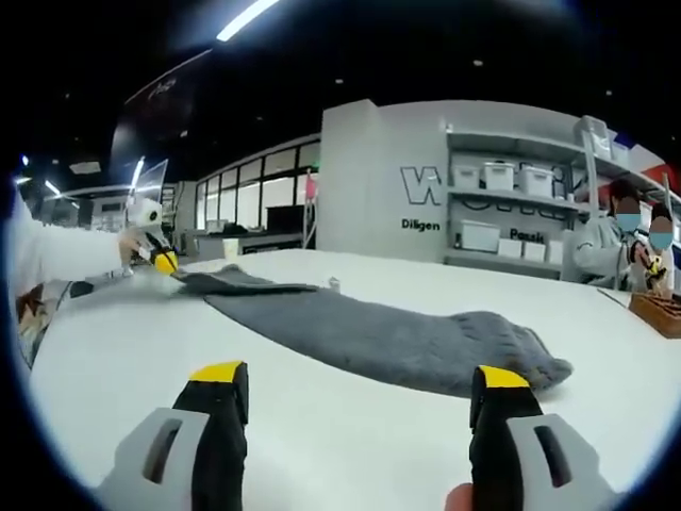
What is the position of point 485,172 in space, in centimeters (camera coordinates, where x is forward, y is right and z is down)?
(156.0, 113.4, -79.0)

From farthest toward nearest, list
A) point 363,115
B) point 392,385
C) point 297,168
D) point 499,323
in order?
1. point 297,168
2. point 363,115
3. point 499,323
4. point 392,385

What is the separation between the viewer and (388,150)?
2532mm

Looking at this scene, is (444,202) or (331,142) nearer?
(444,202)

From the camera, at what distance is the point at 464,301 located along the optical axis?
0.440 m

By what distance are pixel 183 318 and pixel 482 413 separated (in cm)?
40.2

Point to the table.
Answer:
(351, 437)

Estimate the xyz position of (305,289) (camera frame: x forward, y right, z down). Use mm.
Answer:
(427, -90, 45)

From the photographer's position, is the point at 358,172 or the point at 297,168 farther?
the point at 297,168

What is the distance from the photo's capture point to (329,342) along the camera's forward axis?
0.257 m

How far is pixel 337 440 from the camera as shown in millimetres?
128

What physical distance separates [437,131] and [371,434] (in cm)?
290.1

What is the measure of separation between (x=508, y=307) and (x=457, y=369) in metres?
0.298

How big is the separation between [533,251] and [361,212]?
6.735ft

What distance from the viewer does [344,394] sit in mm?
181

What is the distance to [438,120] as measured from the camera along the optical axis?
7.167 ft

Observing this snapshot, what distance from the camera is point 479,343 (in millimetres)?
240

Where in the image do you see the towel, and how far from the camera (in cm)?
[372,335], 27.8 cm

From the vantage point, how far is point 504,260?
66.04 inches
